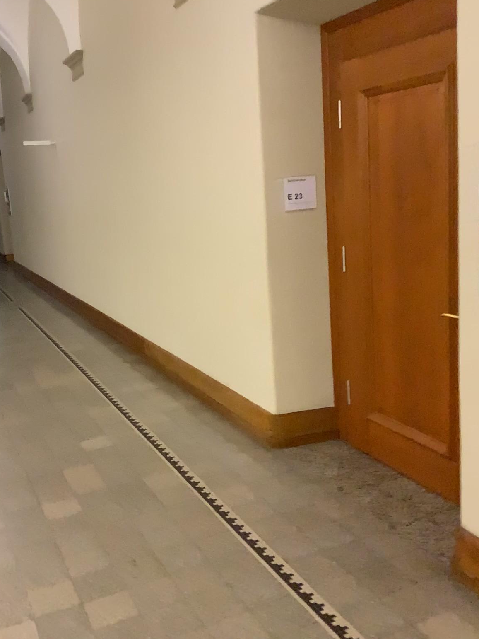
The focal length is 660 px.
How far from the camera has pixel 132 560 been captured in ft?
10.3

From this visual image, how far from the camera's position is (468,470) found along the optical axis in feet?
9.05

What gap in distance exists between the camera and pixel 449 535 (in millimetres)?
3208

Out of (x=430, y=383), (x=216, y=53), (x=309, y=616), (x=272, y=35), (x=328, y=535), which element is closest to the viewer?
(x=309, y=616)

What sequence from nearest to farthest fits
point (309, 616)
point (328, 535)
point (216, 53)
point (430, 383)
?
point (309, 616)
point (328, 535)
point (430, 383)
point (216, 53)

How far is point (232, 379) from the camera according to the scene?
4.78 metres

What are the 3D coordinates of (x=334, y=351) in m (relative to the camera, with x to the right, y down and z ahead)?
(0.62, 0.21, 4.34)

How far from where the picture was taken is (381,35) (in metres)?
3.45

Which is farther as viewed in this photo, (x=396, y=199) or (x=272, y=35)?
(x=272, y=35)

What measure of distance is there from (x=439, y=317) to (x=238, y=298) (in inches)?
60.2

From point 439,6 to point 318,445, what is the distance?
8.76 feet

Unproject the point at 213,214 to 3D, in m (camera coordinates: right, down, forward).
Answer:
(-0.19, -0.74, 4.65)

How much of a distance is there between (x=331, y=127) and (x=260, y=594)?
2643 mm

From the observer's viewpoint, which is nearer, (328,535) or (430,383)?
(328,535)

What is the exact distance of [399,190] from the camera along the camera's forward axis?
11.6 feet

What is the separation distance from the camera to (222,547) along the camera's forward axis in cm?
321

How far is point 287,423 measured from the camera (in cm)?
434

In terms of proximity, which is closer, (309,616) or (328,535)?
(309,616)

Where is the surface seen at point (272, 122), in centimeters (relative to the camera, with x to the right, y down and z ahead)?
(20, -119, 392)

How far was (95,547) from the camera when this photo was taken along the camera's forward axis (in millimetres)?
3269

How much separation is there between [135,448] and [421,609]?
2234 mm

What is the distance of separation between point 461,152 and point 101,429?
10.6 ft

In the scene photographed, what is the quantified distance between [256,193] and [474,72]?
1.80 meters
